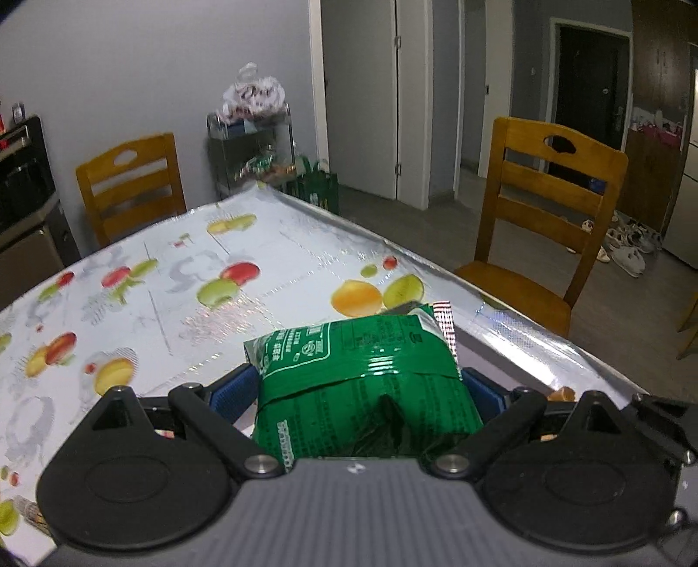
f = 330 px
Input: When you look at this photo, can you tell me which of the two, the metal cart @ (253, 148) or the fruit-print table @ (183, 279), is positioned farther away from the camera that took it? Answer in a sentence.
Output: In this photo, of the metal cart @ (253, 148) and the fruit-print table @ (183, 279), the more distant one is the metal cart.
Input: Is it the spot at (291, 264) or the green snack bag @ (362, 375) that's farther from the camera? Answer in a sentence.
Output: Between the green snack bag @ (362, 375) and the spot at (291, 264), the one that lies farther from the camera is the spot at (291, 264).
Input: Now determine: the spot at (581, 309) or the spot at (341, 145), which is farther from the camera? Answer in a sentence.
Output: Checking the spot at (581, 309) against the spot at (341, 145), the farther from the camera turns out to be the spot at (341, 145).
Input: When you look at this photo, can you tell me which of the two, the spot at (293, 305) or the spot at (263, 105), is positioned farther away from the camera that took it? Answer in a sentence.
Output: Of the spot at (293, 305) and the spot at (263, 105), the one sitting further away is the spot at (263, 105).
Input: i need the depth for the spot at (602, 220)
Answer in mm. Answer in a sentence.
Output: From the look of it, the spot at (602, 220) is 685 mm from the camera.
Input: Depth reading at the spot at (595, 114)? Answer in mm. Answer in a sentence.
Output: The distance from the camera to the spot at (595, 114) comes out to 2436 mm.
